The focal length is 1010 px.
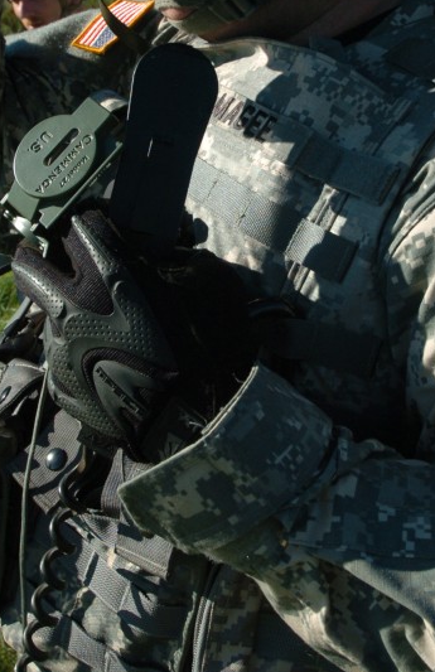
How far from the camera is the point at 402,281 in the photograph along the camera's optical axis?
4.44ft

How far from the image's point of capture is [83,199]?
1.42 metres

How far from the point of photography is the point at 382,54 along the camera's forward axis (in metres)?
1.51

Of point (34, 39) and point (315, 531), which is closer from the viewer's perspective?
point (315, 531)

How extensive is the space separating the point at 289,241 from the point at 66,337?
35cm

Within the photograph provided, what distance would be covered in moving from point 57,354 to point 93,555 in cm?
38

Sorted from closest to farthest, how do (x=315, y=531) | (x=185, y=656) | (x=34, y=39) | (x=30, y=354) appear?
(x=315, y=531)
(x=185, y=656)
(x=30, y=354)
(x=34, y=39)

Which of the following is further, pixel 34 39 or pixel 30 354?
pixel 34 39

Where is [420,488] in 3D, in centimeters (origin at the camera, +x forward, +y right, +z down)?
(125, 25, 19)

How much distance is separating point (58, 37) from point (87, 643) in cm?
133

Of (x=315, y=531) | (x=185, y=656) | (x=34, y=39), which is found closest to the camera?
(x=315, y=531)

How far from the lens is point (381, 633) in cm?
125

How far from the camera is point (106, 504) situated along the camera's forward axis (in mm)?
1553

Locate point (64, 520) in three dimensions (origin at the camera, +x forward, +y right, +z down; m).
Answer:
(1.61, -0.23, 0.28)

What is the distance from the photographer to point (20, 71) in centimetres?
223

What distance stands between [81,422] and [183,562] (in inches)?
10.0

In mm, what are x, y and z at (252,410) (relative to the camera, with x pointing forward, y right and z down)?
(1251, 44, 90)

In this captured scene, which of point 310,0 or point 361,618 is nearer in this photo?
point 361,618

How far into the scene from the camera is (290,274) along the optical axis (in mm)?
1460

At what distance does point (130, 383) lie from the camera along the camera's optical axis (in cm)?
129

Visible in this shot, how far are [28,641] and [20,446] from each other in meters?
0.31

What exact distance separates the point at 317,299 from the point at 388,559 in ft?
1.27

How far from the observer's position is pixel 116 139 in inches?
57.6
